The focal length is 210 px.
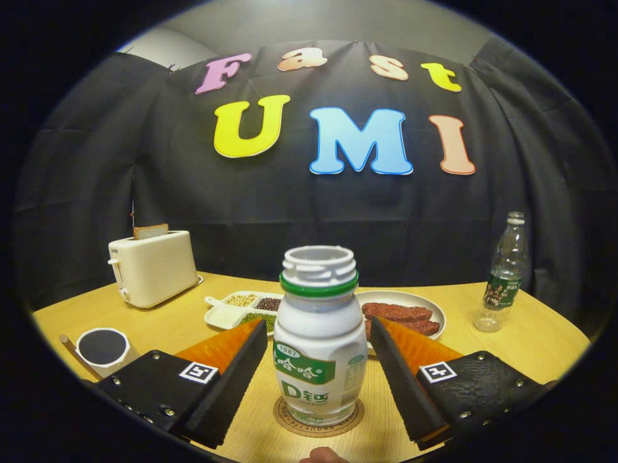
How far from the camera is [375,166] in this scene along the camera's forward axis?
67.0cm

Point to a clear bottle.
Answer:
(504,272)

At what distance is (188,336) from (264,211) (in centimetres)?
55.4

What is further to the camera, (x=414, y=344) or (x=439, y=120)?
(x=439, y=120)

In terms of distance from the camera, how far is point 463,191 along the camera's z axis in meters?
0.62

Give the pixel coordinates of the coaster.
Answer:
(318,431)

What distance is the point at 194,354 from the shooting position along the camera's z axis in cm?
8.2

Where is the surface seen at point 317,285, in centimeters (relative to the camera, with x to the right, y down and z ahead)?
(0.4, 3.2, 10.5)

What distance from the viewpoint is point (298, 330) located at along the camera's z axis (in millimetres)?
103

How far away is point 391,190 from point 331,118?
0.39 metres

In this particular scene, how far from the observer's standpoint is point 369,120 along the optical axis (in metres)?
0.66

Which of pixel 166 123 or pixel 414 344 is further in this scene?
pixel 166 123

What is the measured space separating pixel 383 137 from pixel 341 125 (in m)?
0.16

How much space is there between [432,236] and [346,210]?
0.32 m

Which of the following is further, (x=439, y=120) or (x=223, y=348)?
(x=439, y=120)

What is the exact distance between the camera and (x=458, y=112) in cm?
59.3

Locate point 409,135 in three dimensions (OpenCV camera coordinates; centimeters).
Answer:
(36.2, -41.6, 64.3)

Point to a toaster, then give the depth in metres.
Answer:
[153, 267], 0.378 metres

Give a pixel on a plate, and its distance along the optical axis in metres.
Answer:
[410, 298], 0.375 metres

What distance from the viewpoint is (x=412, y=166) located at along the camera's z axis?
25.55 inches

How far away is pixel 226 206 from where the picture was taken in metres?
0.78
